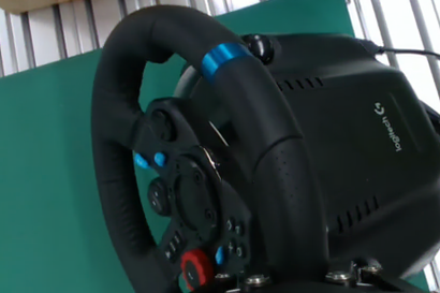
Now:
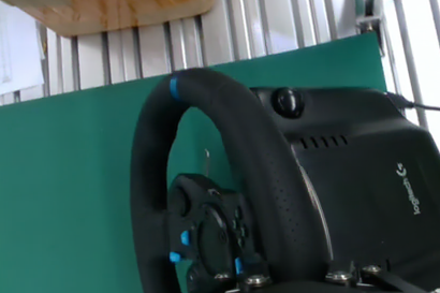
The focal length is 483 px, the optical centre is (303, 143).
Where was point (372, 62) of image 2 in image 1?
[338, 9]
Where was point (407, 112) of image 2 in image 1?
[378, 57]
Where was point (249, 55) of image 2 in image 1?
[209, 14]
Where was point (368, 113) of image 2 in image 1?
[336, 57]
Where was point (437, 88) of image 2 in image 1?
[406, 30]
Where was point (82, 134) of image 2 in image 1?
[42, 113]
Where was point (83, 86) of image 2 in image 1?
[38, 63]
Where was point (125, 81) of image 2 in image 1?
[81, 53]
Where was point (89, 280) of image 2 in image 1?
[66, 262]
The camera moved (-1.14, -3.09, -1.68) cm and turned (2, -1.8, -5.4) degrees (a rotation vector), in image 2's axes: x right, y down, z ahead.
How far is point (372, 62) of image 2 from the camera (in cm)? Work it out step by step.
Same point in image 1: (338, 9)
Lens distortion: small
With the camera's turn undone = (338, 9) rotated by (-2, 1.8, 5.4) degrees = (365, 31)
Disparity in y = 31 - 62 = -31 px
Pixels from centre = 31 - 143 = -112 px
Depth = (focal length × move down - pixels from centre × move ahead) / disparity = (483 × (-3.09) - (-112) × (-1.68)) / (-31) = (-1492.47 - 188.16) / (-31) = -1680.63 / (-31) = 54.2 cm
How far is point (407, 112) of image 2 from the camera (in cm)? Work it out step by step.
Same point in image 1: (378, 57)
Lens distortion: small
With the camera's turn undone = (378, 57) rotated by (-2, 1.8, 5.4) degrees = (400, 82)
Disparity in y = 82 - 112 = -30 px
Pixels from centre = 82 - 143 = -61 px
Depth = (focal length × move down - pixels from centre × move ahead) / disparity = (483 × (-3.09) - (-61) × (-1.68)) / (-30) = (-1492.47 - 102.48) / (-30) = -1594.95 / (-30) = 53.2 cm
